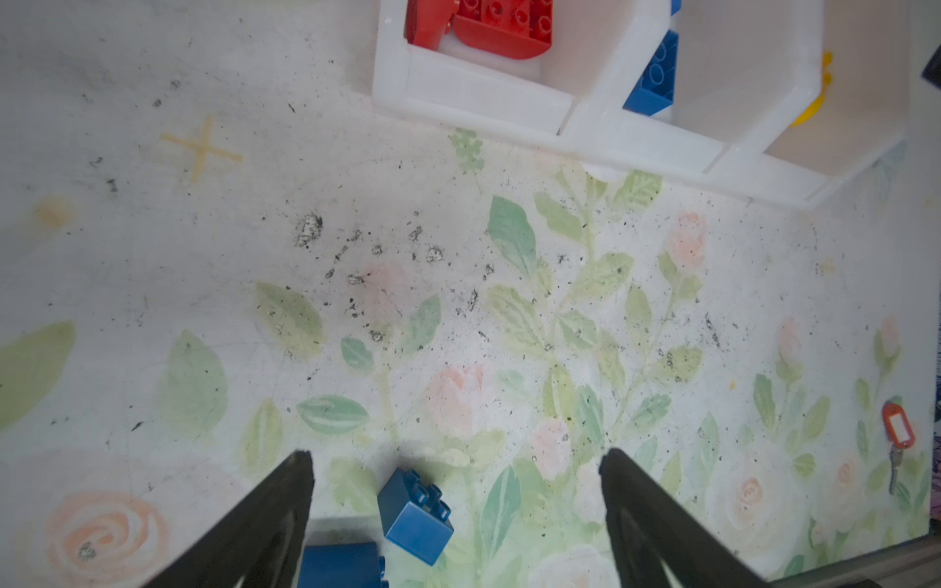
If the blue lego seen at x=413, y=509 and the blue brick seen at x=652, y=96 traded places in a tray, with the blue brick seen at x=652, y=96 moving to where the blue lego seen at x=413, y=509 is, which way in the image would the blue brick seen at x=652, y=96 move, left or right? left
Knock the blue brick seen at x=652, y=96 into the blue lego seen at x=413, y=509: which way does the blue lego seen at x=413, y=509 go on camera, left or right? left
